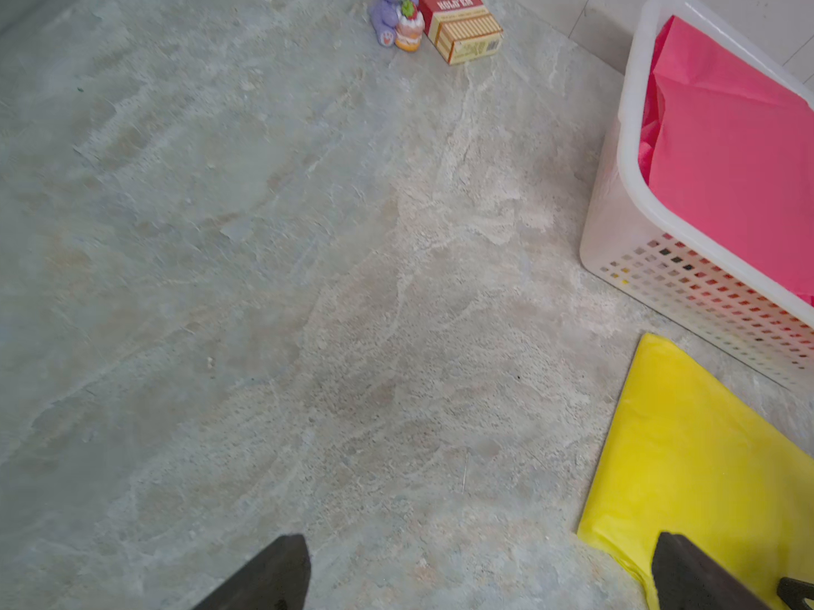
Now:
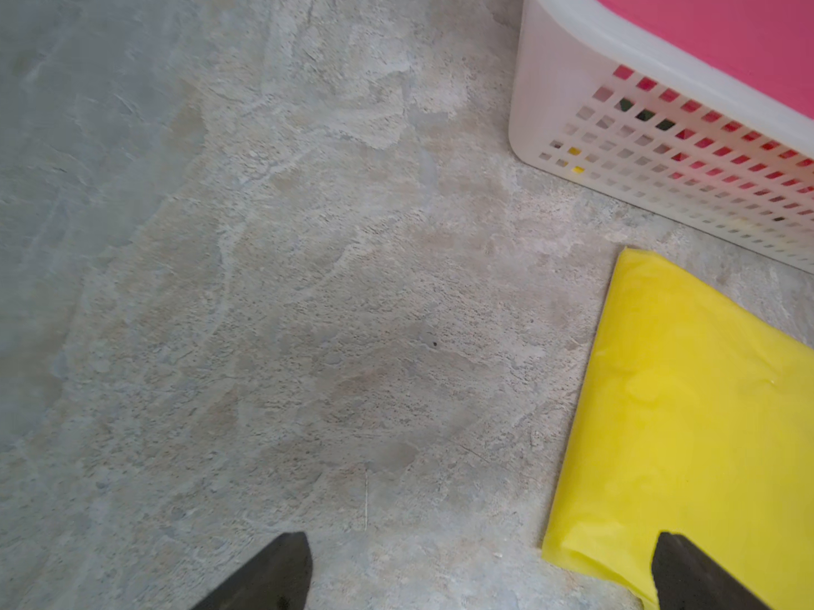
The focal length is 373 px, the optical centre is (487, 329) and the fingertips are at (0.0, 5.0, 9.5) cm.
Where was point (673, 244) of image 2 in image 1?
[683, 344]
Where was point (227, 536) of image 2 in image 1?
[378, 473]
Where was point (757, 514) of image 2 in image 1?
[734, 547]
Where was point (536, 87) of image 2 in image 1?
[610, 231]
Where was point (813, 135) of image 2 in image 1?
[776, 291]
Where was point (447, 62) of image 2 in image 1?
[543, 198]
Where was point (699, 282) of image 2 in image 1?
[697, 365]
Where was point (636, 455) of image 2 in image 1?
[649, 481]
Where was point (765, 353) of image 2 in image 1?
[744, 425]
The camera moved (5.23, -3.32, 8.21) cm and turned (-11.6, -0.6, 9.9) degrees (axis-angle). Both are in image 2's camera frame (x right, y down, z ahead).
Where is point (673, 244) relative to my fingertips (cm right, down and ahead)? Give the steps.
Same point in image 1: (683, 344)
Lens distortion: small, but non-square pixels can throw off triangulation
Estimated depth ≈ 24.6 cm
Right of the camera ≈ 12.3 cm
Down from the camera ≈ -5.3 cm
From the fingertips = (right, down, depth) − fingertips = (12.3, -5.3, 24.6) − (0.0, 5.0, 9.5) = (12.3, -10.3, 15.1) cm
Between the fingers? no
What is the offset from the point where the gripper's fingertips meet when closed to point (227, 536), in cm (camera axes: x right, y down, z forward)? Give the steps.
Same point in image 1: (378, 473)
Lens distortion: small
Corrected for the turn = (378, 473) rotated by (11.6, 0.6, -9.9) degrees = (407, 406)
Parallax in x = 407 − 227 = 180 px
Pixels from centre = 407 − 487 = -80 px
Depth = (focal length × move right − pixels from centre × move ahead) ÷ parallax = (373 × 5.23 − (-80) × 8.21) ÷ 180 = (1950.79 − (-656.8)) ÷ 180 = 2607.59 ÷ 180 = 14.5 cm
Right of the camera ≈ -10.1 cm
Down from the camera ≈ 7.5 cm
From the fingertips = (right, down, depth) − fingertips = (-10.1, 7.5, 14.5) − (0.0, 5.0, 9.5) = (-10.1, 2.5, 5.0) cm
Between the fingers? no
